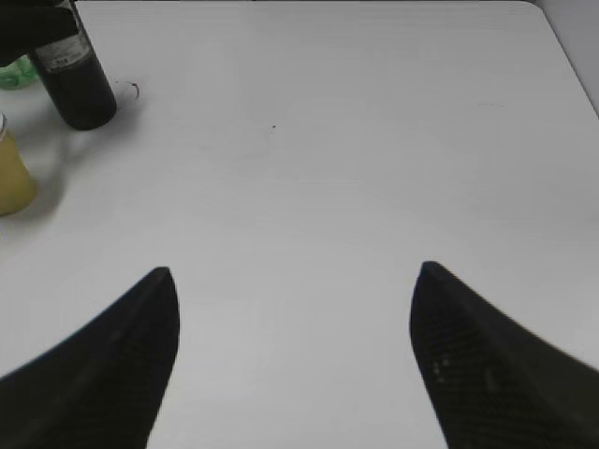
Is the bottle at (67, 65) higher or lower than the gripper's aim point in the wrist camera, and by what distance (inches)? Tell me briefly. Move 0.6 inches up.
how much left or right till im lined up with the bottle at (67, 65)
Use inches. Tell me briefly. It comes to 8.2 inches to the left.
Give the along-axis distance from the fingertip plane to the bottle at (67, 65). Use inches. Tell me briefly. 14.1 inches from the fingertips.
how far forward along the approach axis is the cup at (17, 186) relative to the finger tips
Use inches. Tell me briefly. Approximately 11.5 inches.
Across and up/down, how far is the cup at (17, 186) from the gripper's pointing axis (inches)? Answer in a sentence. Move the gripper 9.6 inches to the left and 3.2 inches down.
